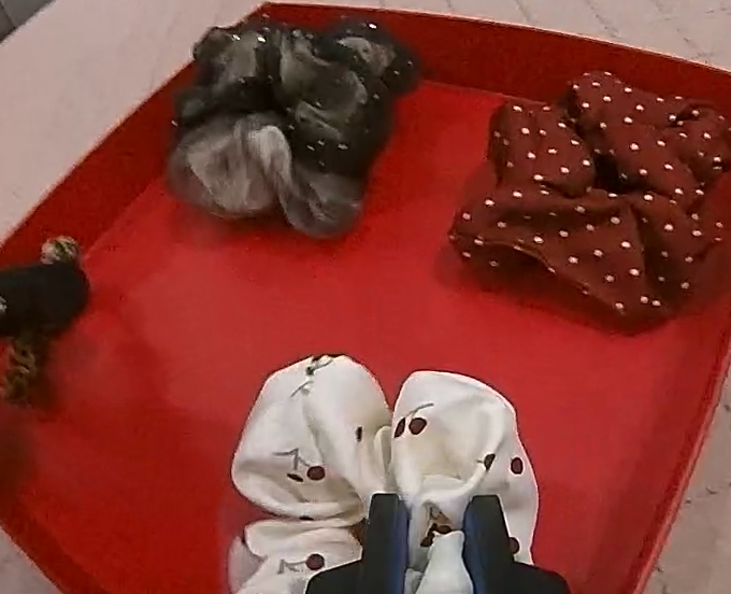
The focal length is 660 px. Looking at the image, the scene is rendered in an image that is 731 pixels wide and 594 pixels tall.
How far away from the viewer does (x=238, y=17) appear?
377 mm

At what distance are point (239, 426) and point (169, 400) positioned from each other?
0.028m

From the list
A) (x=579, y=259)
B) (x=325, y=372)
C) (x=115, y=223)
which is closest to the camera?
(x=325, y=372)

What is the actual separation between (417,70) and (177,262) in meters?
0.113

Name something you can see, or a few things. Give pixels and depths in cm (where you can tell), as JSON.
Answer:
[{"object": "dark red polka-dot scrunchie", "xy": [595, 213], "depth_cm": 17.0}, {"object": "white cherry-print scrunchie", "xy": [328, 450], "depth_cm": 12.6}, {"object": "leopard-print hair tie", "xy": [31, 356]}]

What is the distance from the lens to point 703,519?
141 mm

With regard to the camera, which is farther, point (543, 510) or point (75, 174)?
point (75, 174)

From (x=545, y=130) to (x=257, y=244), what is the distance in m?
0.107

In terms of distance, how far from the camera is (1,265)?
0.729 feet

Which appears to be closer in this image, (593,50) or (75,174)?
(593,50)

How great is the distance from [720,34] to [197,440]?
0.918 feet

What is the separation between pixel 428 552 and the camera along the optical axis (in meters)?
0.107

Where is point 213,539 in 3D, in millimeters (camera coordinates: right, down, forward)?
(-42, 65, 168)

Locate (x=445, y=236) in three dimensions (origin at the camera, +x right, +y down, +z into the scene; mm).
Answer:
(26, -20, 214)

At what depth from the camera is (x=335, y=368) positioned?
13.1 cm

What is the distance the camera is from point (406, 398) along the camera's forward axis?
5.19 inches

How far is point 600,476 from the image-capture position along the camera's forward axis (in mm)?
153

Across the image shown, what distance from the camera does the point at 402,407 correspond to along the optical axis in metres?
0.132
